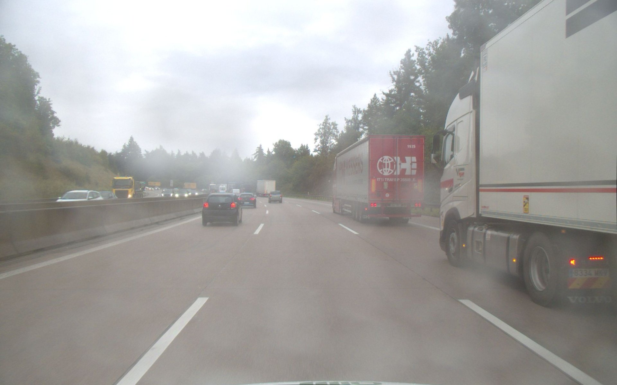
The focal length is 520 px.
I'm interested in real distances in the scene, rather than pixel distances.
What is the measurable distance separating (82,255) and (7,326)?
708cm

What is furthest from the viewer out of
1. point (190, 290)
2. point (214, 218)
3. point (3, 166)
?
point (3, 166)

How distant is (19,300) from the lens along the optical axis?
7455mm

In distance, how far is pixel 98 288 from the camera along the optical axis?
8.29 metres

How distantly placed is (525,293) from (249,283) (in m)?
4.54

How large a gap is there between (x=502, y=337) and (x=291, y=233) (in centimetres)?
1412

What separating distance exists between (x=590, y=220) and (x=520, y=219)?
1793 millimetres

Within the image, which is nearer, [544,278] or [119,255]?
[544,278]

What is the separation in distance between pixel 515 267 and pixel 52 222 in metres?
12.2

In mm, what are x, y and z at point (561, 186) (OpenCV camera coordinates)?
(3172, -33, 6634)

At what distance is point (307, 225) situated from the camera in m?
22.3

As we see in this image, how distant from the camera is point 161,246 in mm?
14888

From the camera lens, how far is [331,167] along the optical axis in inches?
886

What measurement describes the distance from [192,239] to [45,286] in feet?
27.8

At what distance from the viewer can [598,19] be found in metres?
5.86

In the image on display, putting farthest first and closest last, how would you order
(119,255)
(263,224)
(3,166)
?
(3,166) → (263,224) → (119,255)

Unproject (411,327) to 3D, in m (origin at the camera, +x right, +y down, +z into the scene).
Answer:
(1.14, 1.52, 5.99)

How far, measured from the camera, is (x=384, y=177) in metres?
22.4

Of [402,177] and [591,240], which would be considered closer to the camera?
[591,240]

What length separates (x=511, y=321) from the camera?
20.3 feet

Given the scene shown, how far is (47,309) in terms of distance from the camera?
6840 millimetres

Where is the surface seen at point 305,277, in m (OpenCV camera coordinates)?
(-0.14, 1.53, 9.43)

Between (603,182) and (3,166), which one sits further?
(3,166)
